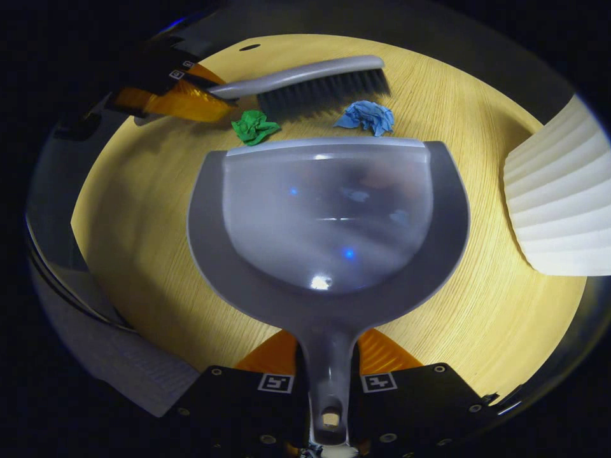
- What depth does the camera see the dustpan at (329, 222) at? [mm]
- 163 millimeters.
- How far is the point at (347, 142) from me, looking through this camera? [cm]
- 16.3 centimeters.
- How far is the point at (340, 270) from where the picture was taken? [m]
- 0.154 meters.
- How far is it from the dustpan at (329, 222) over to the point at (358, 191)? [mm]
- 37 millimeters.
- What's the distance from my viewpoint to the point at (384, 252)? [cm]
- 15.2 centimeters.
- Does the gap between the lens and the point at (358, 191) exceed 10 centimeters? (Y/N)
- Y.
